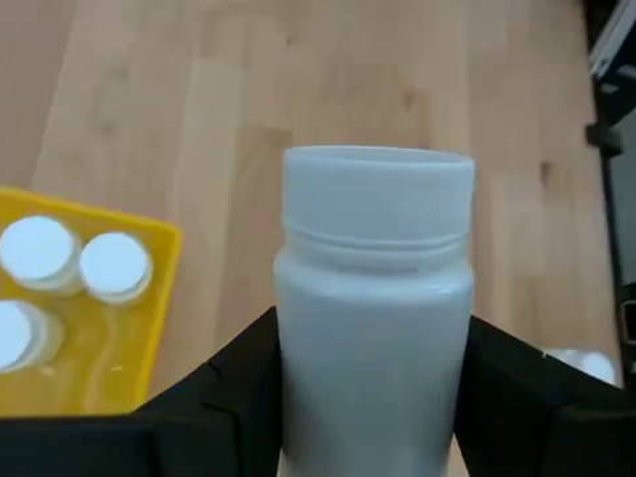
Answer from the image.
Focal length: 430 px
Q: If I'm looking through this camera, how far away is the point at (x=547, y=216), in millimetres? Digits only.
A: 469
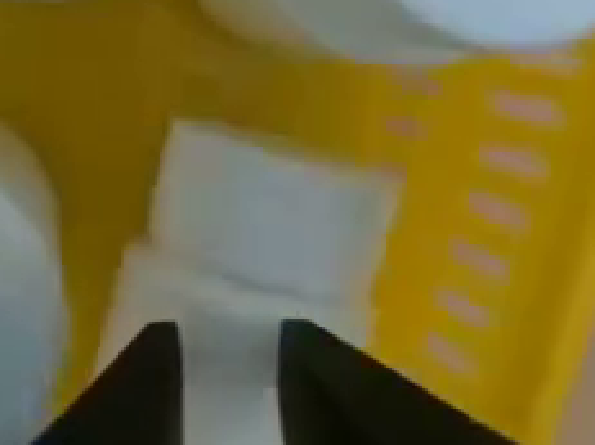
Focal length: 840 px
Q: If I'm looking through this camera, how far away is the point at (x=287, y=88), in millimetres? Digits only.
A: 153
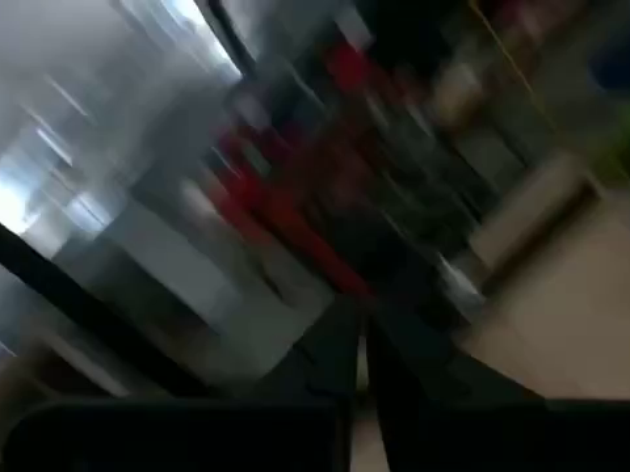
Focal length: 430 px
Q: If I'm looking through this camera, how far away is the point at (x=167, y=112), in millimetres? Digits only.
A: 2327
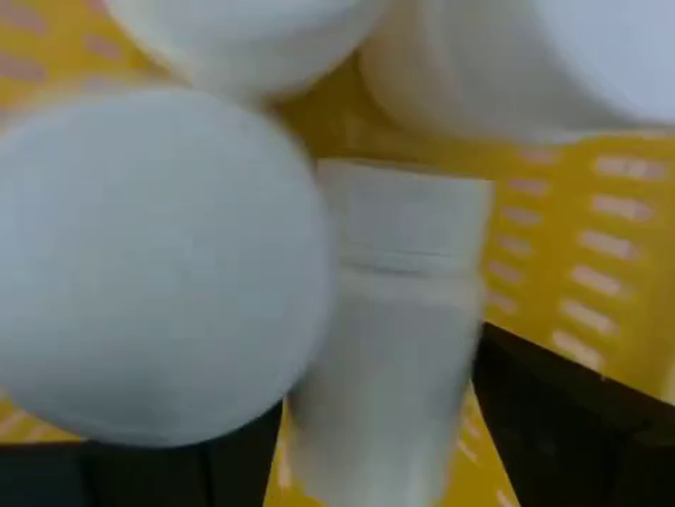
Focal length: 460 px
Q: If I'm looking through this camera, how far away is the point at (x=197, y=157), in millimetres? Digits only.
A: 49
